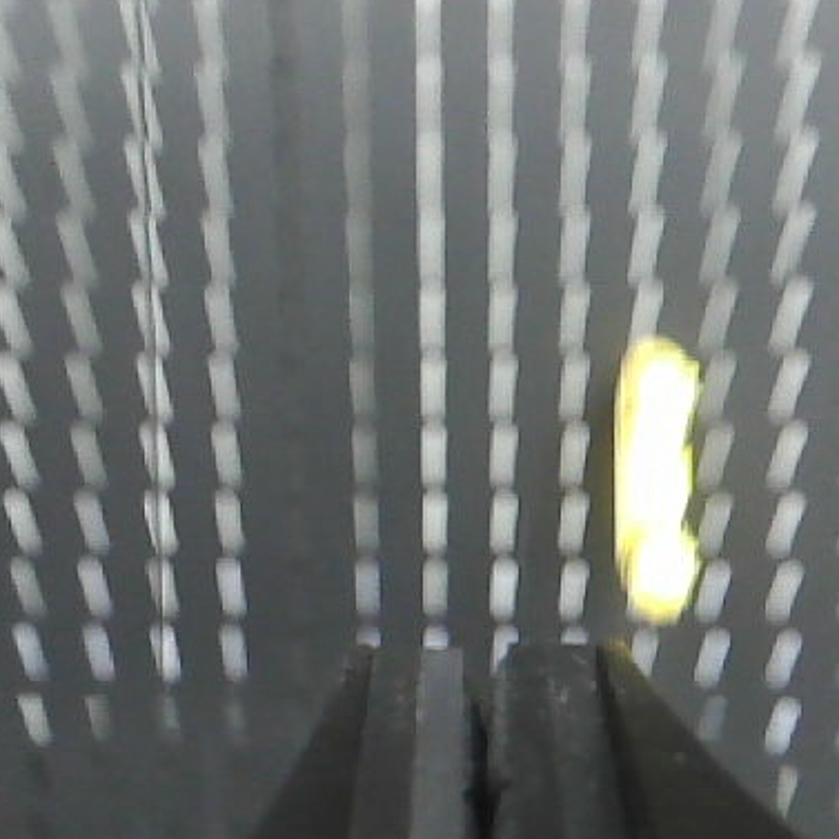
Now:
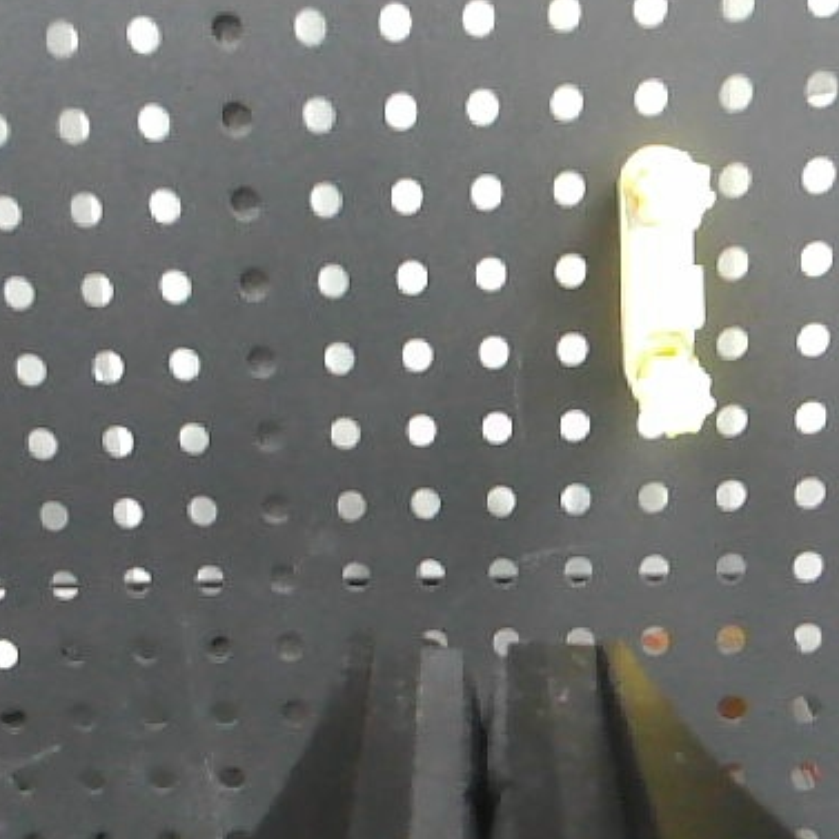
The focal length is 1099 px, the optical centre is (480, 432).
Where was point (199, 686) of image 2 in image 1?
[217, 809]
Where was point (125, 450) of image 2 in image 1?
[168, 586]
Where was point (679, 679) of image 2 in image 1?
hidden
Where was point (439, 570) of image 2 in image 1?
hidden
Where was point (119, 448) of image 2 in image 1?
[162, 583]
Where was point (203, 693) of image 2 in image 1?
[221, 815]
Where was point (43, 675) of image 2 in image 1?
[74, 792]
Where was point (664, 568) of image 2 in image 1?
hidden
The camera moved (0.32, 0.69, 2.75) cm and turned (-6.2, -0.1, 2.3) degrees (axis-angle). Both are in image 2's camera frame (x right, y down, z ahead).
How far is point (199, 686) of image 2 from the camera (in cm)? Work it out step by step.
In image 1: (217, 809)
Lens distortion: small
Without the rotation = (217, 809) rotated by (6.2, 0.1, -2.3) degrees = (240, 690)
Disparity in x = 240 - 199 = 41 px
Pixels from centre = 240 - 480 = -240 px
Depth = (focal length * move right - pixels from centre * move ahead) / disparity = (1099 * 0.32 - (-240) * 2.75) / 41 = (351.68 - (-660)) / 41 = 1011.68 / 41 = 24.7 cm
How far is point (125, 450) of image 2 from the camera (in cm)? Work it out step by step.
In image 1: (168, 586)
Lens distortion: small
Without the rotation = (168, 586) rotated by (6.2, 0.1, -2.3) degrees = (177, 478)
Disparity in x = 177 - 125 = 52 px
Pixels from centre = 177 - 480 = -303 px
Depth = (focal length * move right - pixels from centre * move ahead) / disparity = (1099 * 0.32 - (-303) * 2.75) / 52 = (351.68 - (-833.25)) / 52 = 1184.93 / 52 = 22.8 cm
